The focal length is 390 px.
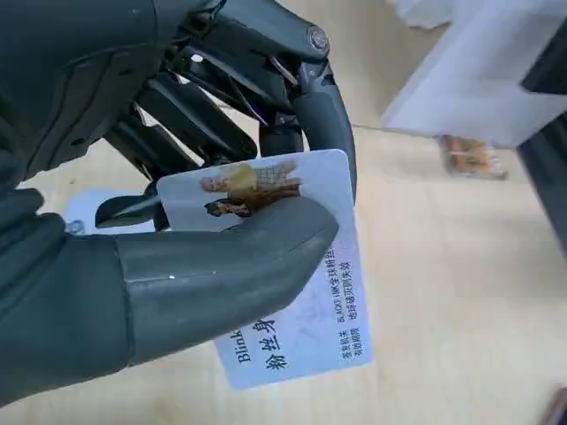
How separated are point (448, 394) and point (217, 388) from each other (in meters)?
0.191

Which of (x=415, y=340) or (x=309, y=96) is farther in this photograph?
(x=415, y=340)

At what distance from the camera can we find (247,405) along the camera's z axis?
25.2 centimetres

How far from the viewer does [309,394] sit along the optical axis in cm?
26.8

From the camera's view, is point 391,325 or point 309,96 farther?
point 391,325

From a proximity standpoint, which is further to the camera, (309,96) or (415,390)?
(415,390)

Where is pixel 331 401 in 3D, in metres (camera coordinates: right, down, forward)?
(0.035, 0.135, 0.271)

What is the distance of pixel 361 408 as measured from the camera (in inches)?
10.89

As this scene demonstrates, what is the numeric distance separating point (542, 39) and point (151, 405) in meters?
0.435

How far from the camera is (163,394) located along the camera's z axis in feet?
0.789

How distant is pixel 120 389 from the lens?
0.771 feet

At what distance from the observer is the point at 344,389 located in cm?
27.8

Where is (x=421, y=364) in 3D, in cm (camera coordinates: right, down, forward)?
(11.4, 12.6, 31.1)

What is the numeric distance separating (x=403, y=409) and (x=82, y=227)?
10.60 inches

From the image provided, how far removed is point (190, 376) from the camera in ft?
0.818

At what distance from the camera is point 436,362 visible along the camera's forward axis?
31.6 cm

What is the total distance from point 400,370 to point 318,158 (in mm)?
244

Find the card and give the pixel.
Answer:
(317, 323)
